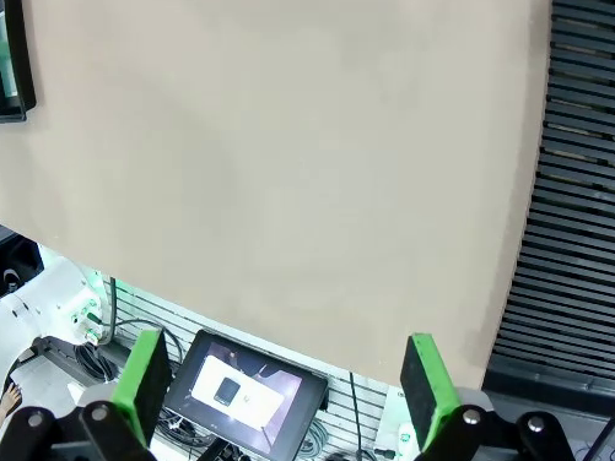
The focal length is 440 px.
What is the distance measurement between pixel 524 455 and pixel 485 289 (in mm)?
252

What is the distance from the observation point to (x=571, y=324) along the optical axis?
271mm

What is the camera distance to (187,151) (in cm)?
38.8

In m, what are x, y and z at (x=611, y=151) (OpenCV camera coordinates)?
(0.183, -0.046, 0.216)

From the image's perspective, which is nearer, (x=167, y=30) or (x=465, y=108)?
(x=465, y=108)

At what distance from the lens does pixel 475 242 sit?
0.306m

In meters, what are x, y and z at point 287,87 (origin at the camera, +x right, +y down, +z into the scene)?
(-0.014, -0.107, 0.316)

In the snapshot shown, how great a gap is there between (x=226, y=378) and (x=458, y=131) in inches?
21.78

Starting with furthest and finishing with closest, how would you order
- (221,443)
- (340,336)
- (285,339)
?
(221,443), (285,339), (340,336)

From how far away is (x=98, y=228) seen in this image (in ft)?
1.662

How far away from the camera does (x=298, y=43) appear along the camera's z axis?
29.7 centimetres

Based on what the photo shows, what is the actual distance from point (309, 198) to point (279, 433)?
42.4 cm

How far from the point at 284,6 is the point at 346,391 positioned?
545 millimetres

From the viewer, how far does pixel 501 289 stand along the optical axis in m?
0.312

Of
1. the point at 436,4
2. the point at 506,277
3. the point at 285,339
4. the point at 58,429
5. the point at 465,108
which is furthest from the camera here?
the point at 285,339

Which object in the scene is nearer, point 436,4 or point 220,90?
point 436,4

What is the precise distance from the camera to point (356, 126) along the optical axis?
0.308 metres

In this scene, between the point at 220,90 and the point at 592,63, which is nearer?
the point at 592,63

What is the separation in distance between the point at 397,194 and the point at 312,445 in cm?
59.5

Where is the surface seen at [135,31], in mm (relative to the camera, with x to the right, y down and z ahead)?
(-155, -183, 352)

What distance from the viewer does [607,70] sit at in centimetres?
19.9

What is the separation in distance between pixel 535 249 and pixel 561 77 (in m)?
0.112

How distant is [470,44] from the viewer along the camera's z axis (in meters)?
0.248
